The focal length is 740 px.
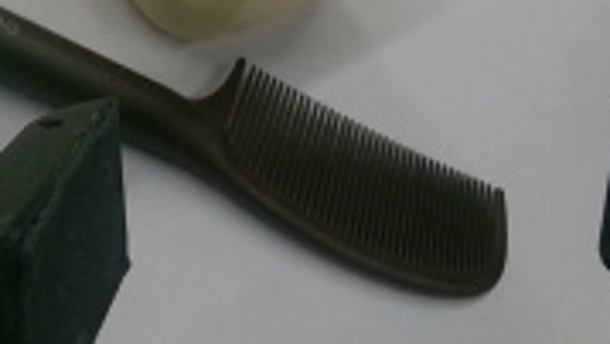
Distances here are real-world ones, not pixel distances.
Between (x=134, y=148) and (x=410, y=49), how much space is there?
0.389 ft

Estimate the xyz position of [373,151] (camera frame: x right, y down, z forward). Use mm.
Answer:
(22, -7, 244)

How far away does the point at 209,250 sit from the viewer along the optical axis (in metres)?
0.210

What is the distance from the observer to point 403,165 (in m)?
0.248

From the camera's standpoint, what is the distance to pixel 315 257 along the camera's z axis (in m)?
0.223

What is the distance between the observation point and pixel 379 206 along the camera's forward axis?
0.767ft

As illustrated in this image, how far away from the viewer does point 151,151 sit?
21.6cm

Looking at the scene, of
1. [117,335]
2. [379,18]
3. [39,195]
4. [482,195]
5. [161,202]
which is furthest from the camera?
[379,18]

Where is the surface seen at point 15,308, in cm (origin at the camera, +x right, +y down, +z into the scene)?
(-2.7, 1.3, 6.8)

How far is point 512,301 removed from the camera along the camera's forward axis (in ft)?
0.804

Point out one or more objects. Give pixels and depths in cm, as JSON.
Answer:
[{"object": "comb", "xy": [250, 148], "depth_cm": 22.2}]

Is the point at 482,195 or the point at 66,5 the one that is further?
the point at 482,195

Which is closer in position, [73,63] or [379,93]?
[73,63]

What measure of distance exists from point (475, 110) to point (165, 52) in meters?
0.119

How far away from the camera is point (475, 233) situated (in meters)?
0.248

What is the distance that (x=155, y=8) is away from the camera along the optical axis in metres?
0.224

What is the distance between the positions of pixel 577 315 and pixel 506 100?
86mm

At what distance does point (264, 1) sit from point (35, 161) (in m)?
0.151
